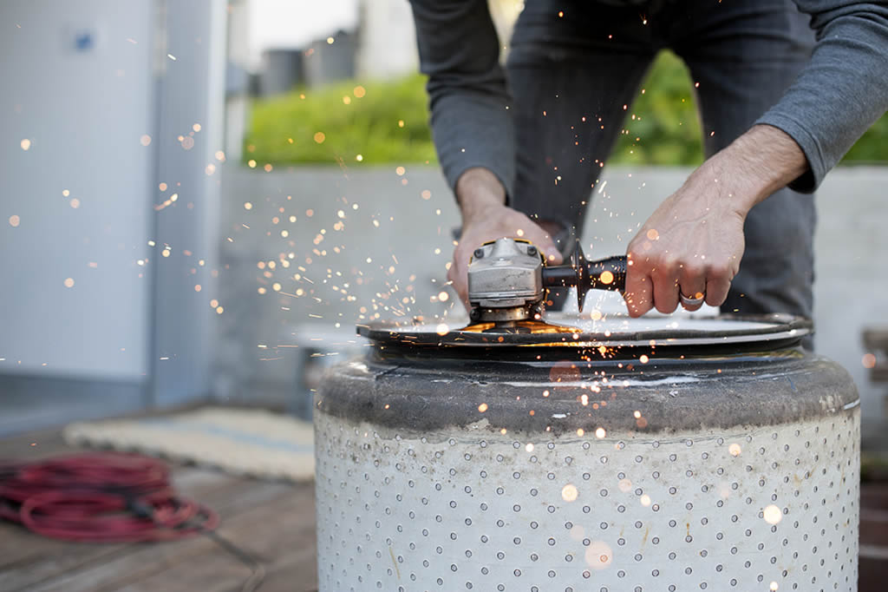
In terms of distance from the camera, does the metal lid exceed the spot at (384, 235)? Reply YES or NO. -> NO
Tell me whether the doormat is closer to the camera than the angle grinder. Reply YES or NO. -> NO
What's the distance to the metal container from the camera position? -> The depth is 110cm.
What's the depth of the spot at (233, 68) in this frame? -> Approximately 326cm.
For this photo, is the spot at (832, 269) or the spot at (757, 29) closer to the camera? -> I'd say the spot at (757, 29).
